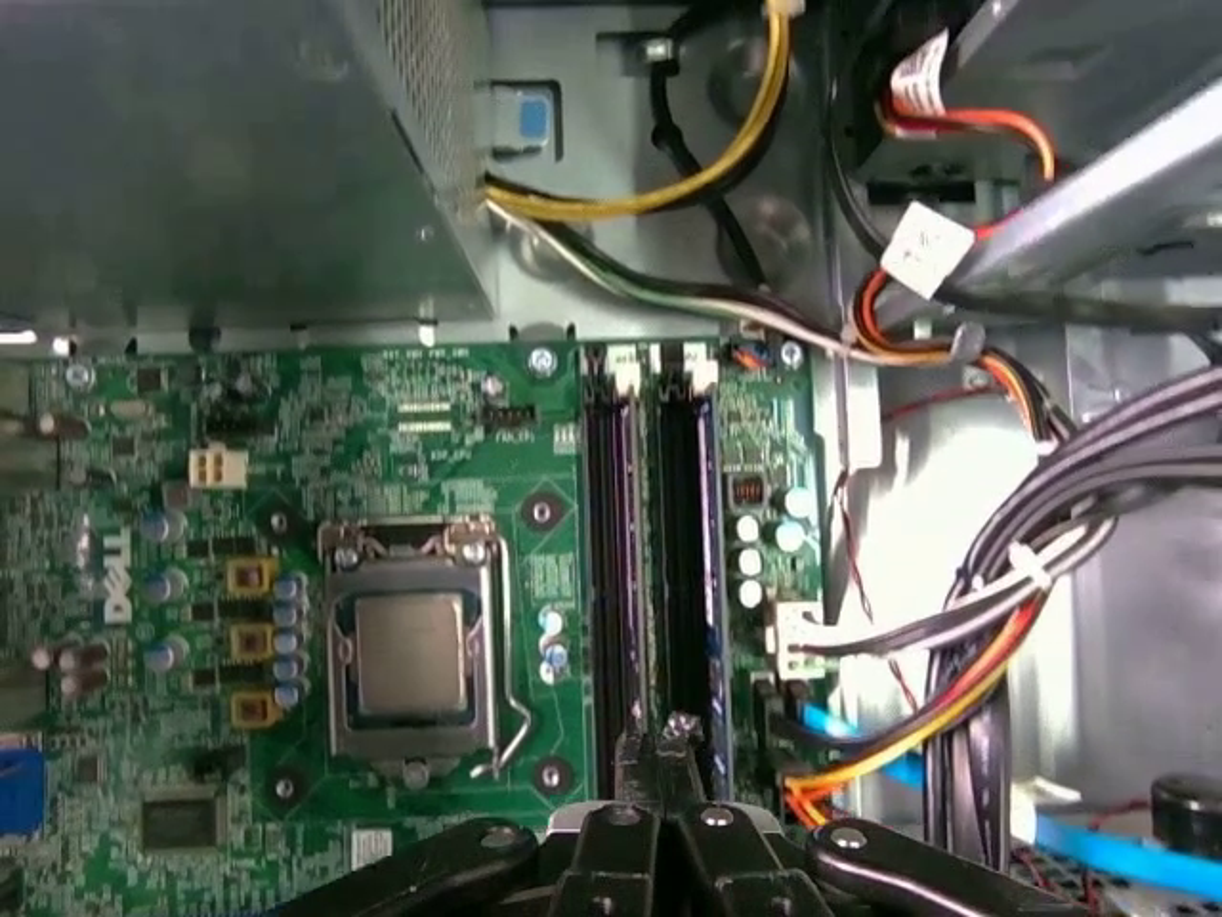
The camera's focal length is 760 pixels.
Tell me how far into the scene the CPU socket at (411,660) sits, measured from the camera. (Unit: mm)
209 millimetres
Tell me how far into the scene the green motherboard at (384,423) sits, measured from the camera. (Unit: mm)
218 millimetres
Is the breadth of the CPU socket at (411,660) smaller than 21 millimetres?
no
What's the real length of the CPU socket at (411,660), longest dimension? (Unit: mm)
66 millimetres
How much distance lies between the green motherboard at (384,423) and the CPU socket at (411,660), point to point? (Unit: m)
0.067 metres
